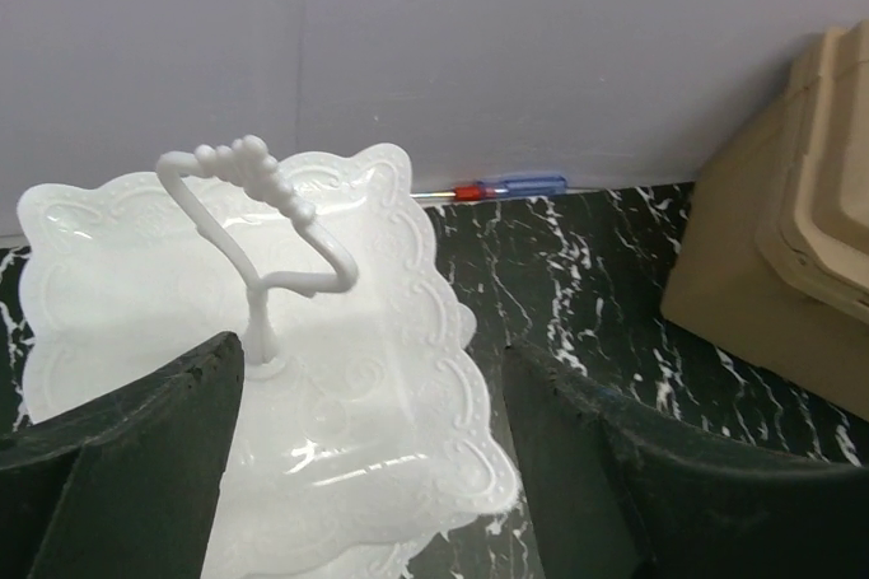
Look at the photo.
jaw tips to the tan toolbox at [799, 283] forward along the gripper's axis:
6.0 inches
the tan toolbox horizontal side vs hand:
right
